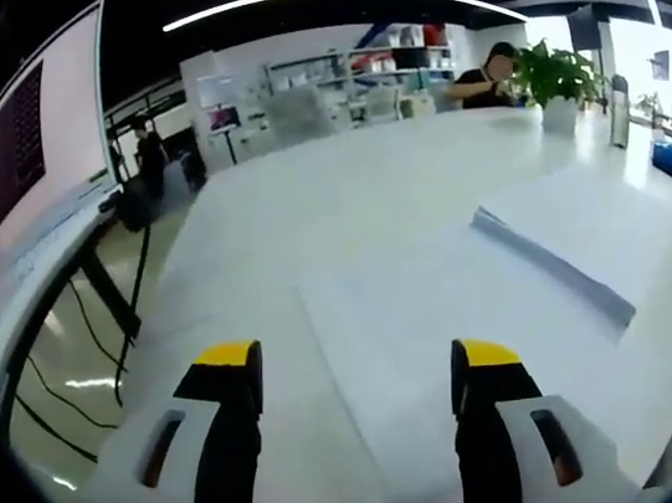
**Question:** nearer the camera? the point at (504, 332) or the point at (199, 62)
**Answer:** point at (504, 332)

**Question:** Given 20 ft, is the point at (290, 35) nearer the camera than that?
**Answer:** yes

**Question:** how far away is the point at (480, 40) from the camera in this shot
(Unit: feet) Roughly is fine. Leave out the unit.
**Answer:** 14

**Question:** Which one is more in the foreground, the point at (550, 314) or the point at (362, 75)?
**Answer:** point at (550, 314)

**Question:** What distance is the point at (343, 83) from the camera at, in feet? Roughly is fine. Leave out the unit.
**Answer:** 14

**Question:** what's the real distance the point at (550, 314) to the point at (199, 62)
(Unit: feet) Roughly is fine. Leave out the unit.
**Answer:** 18

